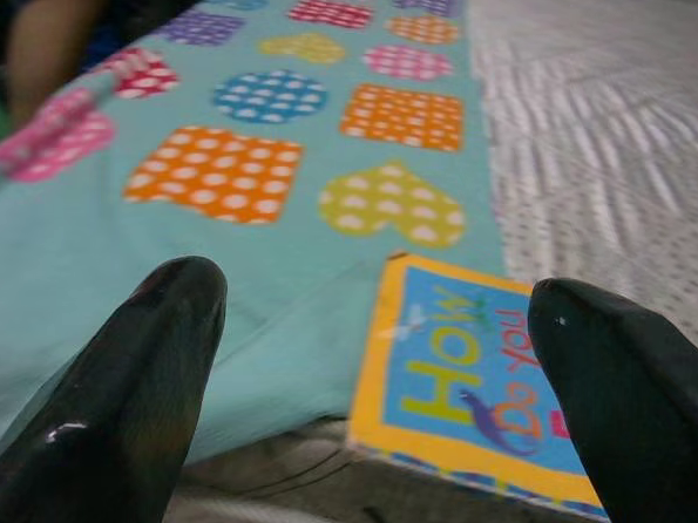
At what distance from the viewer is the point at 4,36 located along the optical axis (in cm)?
85.2

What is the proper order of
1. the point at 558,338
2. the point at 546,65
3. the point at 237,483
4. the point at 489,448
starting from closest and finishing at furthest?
the point at 558,338 < the point at 489,448 < the point at 237,483 < the point at 546,65

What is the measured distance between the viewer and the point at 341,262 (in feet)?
1.20

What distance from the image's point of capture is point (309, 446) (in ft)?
0.86

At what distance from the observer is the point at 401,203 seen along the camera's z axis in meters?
0.43

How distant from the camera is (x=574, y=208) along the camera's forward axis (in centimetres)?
46.0

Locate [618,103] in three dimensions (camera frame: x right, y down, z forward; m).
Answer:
(0.379, -0.222, 0.667)

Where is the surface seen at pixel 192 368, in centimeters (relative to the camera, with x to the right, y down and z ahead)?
(-2.7, 1.8, 8.2)

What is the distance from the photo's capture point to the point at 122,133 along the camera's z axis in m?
0.47

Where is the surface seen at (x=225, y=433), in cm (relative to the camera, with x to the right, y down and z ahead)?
(-6.6, 9.2, 25.5)

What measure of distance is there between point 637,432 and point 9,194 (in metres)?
0.45

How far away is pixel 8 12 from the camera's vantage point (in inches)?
32.95

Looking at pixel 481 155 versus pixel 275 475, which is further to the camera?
pixel 481 155

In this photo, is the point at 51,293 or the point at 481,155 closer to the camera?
the point at 51,293

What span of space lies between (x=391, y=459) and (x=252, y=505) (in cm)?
10.4

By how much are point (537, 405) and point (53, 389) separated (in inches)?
10.74

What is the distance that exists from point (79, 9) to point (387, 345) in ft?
2.87

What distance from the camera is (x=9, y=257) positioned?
0.33 meters

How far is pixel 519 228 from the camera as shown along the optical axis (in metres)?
0.43

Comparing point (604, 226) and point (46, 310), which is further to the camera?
point (604, 226)

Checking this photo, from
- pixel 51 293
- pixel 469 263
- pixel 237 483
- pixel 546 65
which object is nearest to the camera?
pixel 237 483

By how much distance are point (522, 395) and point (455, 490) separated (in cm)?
7.1

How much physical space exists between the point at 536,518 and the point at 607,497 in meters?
0.22
